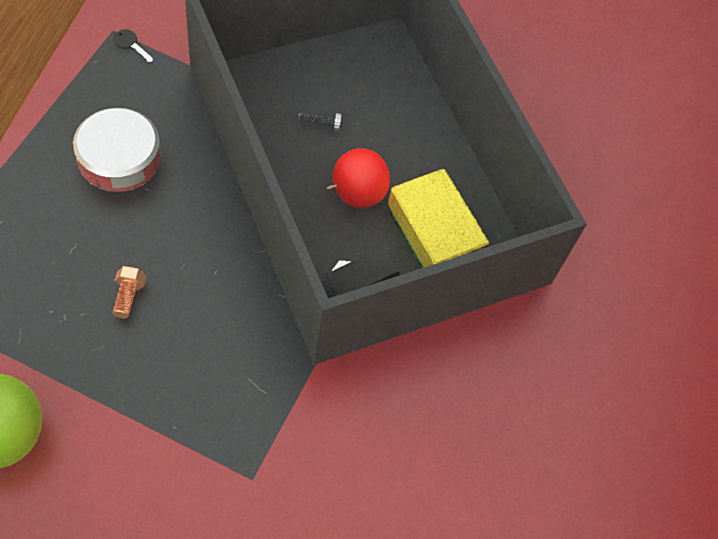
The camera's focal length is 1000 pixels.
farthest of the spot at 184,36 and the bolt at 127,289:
the spot at 184,36
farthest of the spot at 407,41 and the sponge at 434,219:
the spot at 407,41
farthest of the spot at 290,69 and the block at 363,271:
the spot at 290,69
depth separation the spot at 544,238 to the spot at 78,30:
20.8 centimetres
